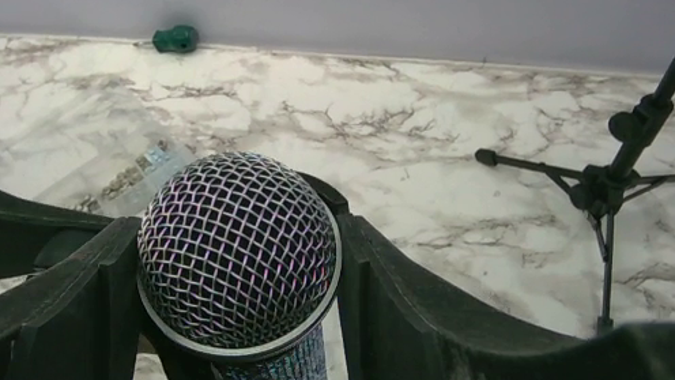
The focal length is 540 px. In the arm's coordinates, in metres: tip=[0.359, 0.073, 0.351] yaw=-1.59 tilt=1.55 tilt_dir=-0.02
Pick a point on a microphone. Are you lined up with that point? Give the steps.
Microphone: at (238, 237)
Going straight down, the gripper lands at: (243, 228)
Offset right in the picture ≈ 0.004 m
Offset up in the picture ≈ -0.017 m
Picture right, in the arm's axes = (cos(yaw), sin(yaw)) = (cos(-1.59), sin(-1.59)) = (-0.019, -1.000)
Picture up, in the arm's axes = (-sin(yaw), cos(yaw)) = (1.000, -0.019)
Move = offset right · picture right + offset up · picture up = 0.004 · (-0.019, -1.000) + (-0.017) · (1.000, -0.019) = (-0.017, -0.004) m
New position = tip + move = (0.359, 0.073) + (-0.017, -0.004) = (0.342, 0.069) m
Distance to move = √((-0.017)² + (-0.004)²) = 0.017 m
Lined up (within 0.02 m)? 0.017 < 0.02, so yes
